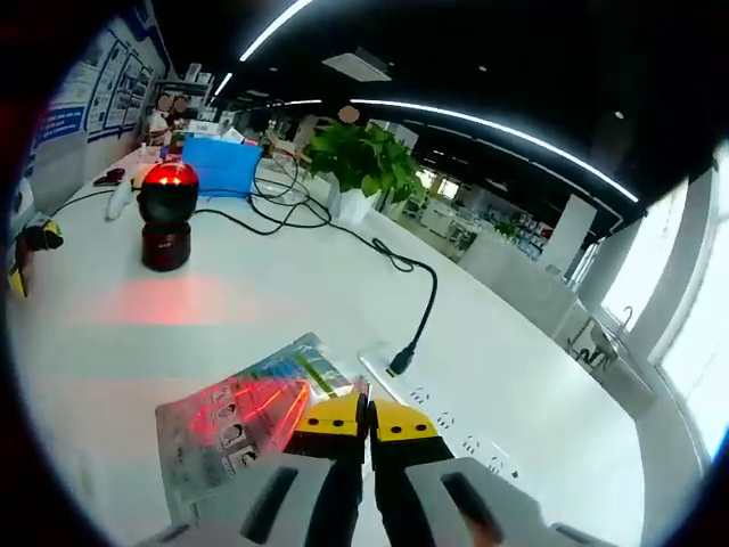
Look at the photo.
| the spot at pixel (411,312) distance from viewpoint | 39.7 centimeters |
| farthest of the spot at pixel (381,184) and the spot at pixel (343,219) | the spot at pixel (343,219) |
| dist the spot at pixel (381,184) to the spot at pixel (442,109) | 408.7 centimeters |
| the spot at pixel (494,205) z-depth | 492.5 centimeters |
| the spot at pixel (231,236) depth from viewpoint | 36.7 centimeters |
